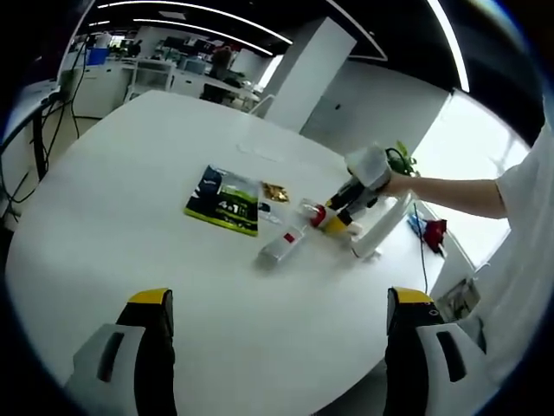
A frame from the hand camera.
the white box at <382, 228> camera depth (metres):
0.28
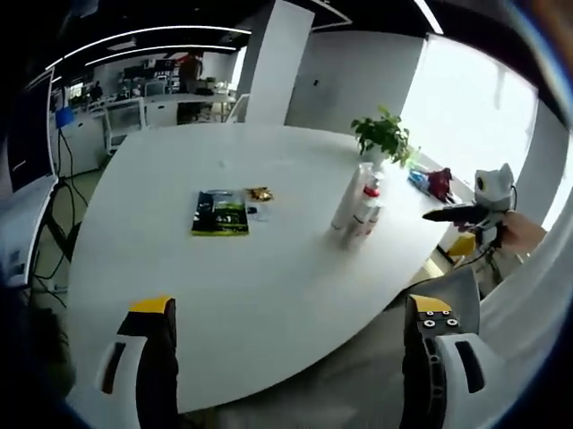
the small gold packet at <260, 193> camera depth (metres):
0.50
